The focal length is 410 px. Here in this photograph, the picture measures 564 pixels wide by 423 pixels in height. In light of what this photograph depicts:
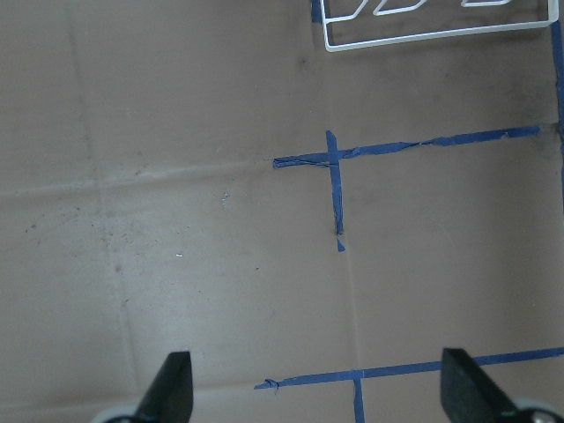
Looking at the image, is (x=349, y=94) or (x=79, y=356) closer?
(x=349, y=94)

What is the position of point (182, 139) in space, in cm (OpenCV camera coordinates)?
(-10.6, -7.6, 43.1)

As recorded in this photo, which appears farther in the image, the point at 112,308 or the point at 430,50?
the point at 112,308

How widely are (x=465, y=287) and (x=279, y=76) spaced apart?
0.299 m

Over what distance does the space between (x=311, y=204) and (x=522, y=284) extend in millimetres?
242

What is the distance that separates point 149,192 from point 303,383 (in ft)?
0.883

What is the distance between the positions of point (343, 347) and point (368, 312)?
1.90 inches

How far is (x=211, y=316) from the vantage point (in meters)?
0.450

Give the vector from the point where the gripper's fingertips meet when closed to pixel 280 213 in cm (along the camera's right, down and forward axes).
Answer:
(-1.5, -5.5, 27.7)

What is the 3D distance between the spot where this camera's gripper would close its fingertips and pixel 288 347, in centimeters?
30.5

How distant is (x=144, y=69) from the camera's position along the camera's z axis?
0.425 m

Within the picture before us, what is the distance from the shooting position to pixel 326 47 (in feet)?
1.367

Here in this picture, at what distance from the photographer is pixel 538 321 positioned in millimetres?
442

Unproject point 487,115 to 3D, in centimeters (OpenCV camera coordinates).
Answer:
(21.1, -10.0, 42.3)

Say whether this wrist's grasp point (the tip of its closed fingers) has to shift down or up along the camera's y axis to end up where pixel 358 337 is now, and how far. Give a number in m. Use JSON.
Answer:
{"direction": "down", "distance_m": 0.081}

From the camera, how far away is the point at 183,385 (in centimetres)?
13.4

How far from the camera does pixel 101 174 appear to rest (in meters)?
0.436

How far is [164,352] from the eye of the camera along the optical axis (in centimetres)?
45.5

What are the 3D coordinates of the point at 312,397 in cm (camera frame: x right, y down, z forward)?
(3.2, 20.7, 45.6)

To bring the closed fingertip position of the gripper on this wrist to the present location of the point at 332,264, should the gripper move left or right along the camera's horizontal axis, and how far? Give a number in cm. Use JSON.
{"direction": "right", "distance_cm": 4.1}

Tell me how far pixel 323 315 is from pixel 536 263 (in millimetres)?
233

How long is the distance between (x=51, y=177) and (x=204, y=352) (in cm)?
25.1

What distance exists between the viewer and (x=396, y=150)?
16.86 inches

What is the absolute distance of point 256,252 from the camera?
0.442 meters
